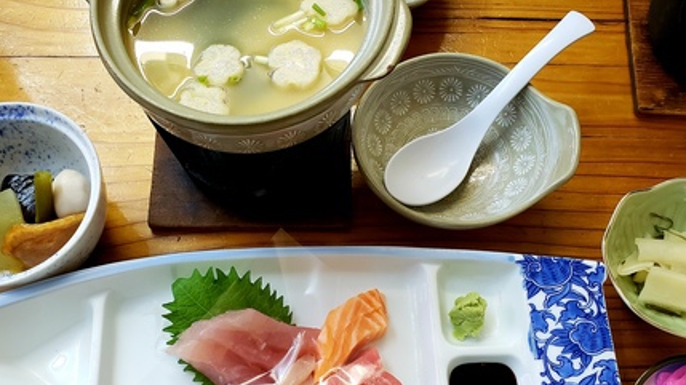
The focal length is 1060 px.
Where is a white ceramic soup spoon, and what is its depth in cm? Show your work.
Pixel: (466, 134)
Edges: (395, 198), (584, 16)
Apparent span = sqrt((584 - 395)^2 + (198 - 16)^2) = 262 px
Real span ≈ 15.2 cm
Depth = focal length * real span / apparent span = 1060 * 15.2 / 262 = 61.5 cm
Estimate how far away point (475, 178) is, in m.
0.63
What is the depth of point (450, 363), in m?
0.58
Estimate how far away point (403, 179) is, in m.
0.61
